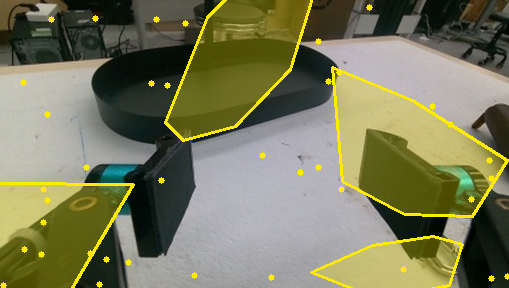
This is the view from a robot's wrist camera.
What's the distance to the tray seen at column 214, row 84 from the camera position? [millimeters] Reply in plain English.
Estimated at 331 mm.
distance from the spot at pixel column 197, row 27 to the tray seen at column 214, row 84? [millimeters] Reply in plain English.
They're about 2402 mm apart.
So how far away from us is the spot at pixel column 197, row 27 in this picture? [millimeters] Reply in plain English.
Depth: 2446 mm.
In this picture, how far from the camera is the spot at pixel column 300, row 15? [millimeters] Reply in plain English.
2534 mm, roughly.
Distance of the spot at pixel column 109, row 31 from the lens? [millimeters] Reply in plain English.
It's roughly 2230 mm from the lens.
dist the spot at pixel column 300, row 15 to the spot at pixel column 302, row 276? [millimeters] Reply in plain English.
It's about 2761 mm.
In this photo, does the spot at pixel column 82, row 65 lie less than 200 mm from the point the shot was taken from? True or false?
false
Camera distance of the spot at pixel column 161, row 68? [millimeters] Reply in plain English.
It's about 332 mm away.
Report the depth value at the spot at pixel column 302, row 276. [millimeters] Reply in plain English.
Maybe 158 mm.
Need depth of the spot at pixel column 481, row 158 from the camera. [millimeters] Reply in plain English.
It's roughly 275 mm from the lens.
